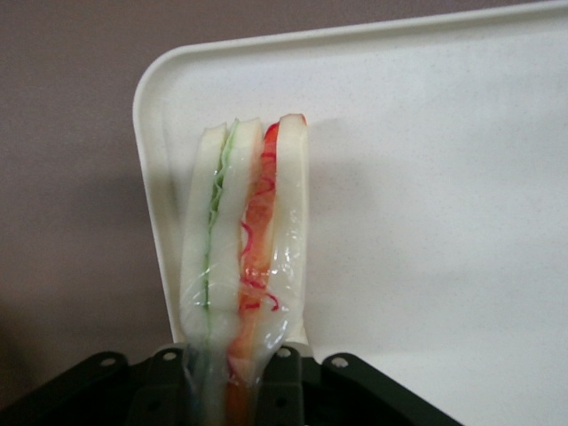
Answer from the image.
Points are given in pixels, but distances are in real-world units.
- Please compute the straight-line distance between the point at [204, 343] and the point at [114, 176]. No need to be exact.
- About 13 centimeters.
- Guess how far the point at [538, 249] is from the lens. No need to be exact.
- About 18 centimeters.
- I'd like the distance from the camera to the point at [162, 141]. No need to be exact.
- About 19 centimeters.
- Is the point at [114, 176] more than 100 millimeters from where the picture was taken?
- Yes.
